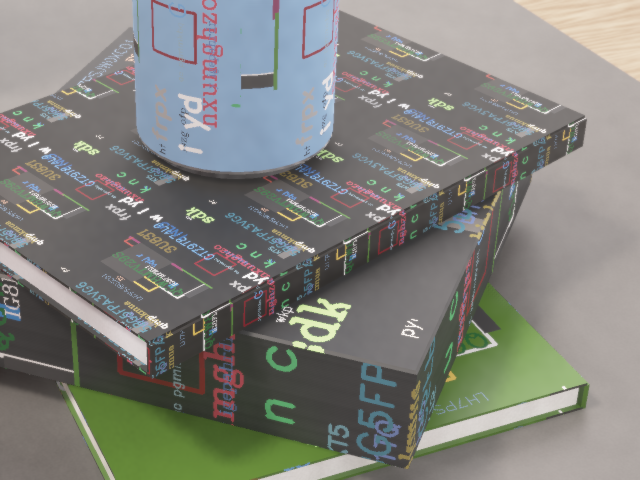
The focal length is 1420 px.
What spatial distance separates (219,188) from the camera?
0.454 metres

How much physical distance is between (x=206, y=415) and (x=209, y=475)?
25 mm

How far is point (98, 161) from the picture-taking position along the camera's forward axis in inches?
18.34

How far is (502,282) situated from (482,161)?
6.3 centimetres

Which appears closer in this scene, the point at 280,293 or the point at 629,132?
the point at 280,293

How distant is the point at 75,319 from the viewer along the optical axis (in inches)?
16.16

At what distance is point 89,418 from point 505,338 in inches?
5.51

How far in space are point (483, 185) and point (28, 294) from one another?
0.503ft

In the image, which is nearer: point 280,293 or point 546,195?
point 280,293

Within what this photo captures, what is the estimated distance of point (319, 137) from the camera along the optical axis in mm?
465

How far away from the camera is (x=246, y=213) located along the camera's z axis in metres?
0.442

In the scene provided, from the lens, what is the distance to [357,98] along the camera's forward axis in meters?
0.512

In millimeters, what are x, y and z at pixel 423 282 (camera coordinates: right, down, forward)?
(32, 13, 435)

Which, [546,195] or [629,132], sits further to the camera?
[629,132]

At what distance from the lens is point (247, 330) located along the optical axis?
0.411 m

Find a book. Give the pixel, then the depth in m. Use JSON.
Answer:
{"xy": [259, 238], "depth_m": 0.430}

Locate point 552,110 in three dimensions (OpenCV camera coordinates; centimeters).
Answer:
(8.3, -4.6, 50.9)

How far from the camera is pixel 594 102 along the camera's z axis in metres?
0.649
